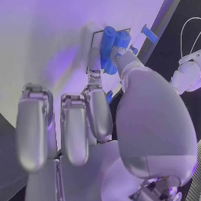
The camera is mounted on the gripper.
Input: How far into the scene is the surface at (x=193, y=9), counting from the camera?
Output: 0.353 meters
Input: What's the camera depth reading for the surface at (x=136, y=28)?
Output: 0.197 meters
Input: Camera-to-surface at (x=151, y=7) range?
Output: 0.184 meters
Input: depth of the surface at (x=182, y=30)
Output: 0.458 meters
